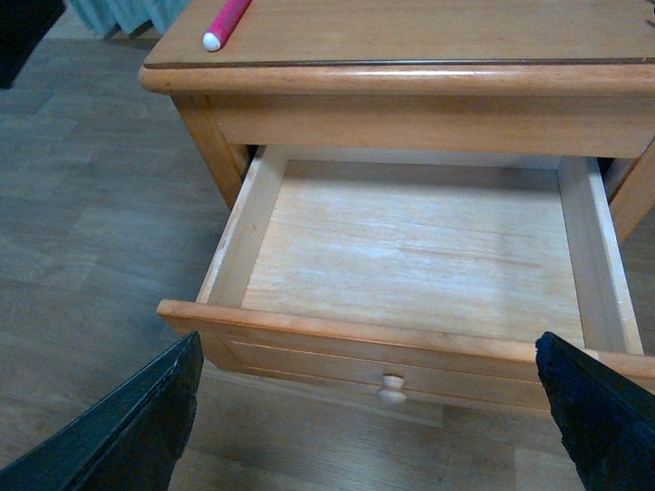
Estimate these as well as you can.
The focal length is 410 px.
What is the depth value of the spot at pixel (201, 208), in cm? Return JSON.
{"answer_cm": 94.5}
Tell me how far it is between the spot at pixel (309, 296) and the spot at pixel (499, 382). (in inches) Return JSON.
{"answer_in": 7.9}
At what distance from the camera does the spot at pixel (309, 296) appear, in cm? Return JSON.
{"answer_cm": 42.5}
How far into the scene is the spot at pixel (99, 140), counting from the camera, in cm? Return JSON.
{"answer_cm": 115.4}
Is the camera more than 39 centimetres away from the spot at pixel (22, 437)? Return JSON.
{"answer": true}
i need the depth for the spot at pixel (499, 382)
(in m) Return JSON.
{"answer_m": 0.298}
